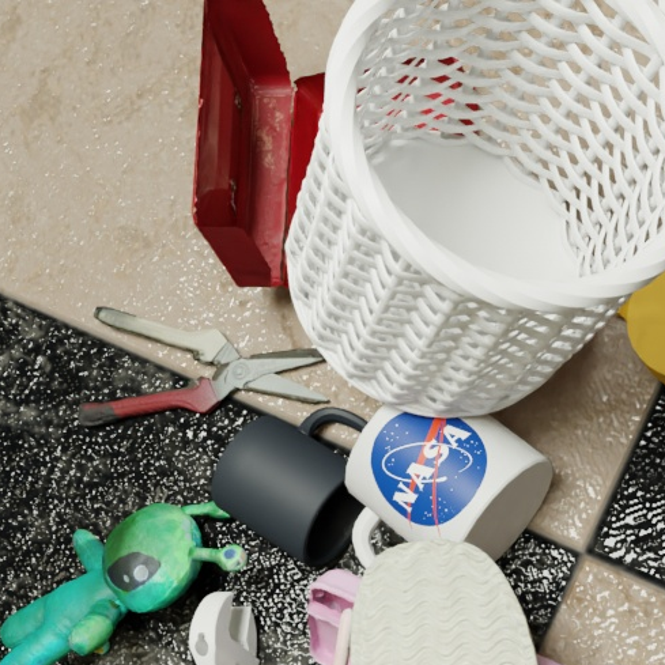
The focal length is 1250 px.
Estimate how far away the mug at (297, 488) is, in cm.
80.9
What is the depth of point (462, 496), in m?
0.72
